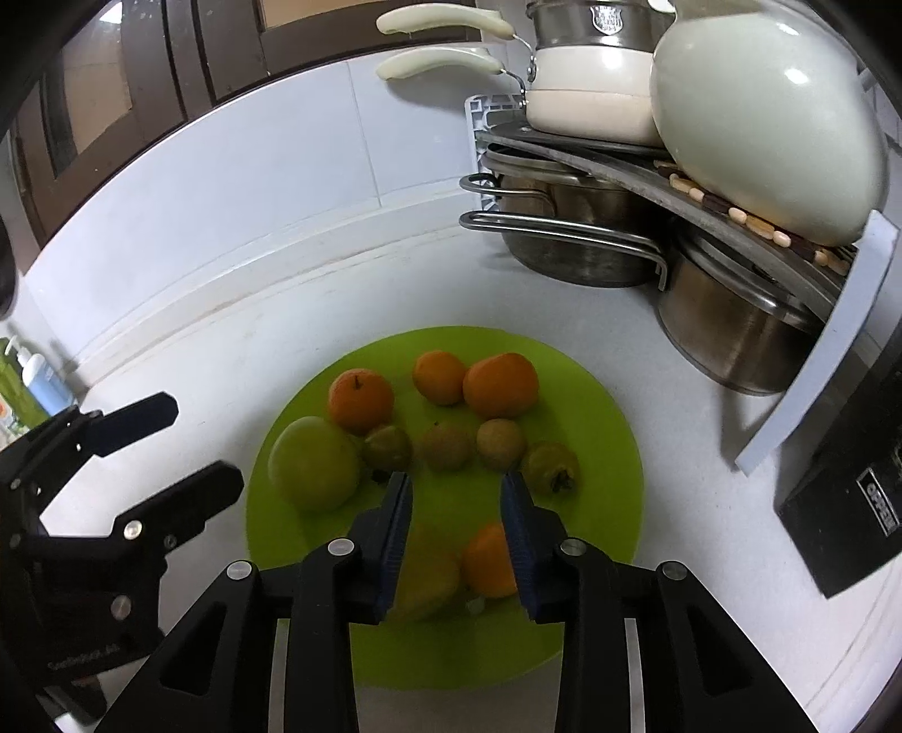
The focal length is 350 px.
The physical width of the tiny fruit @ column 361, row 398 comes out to 39mm.
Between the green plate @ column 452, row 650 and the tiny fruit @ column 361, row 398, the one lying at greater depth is the tiny fruit.
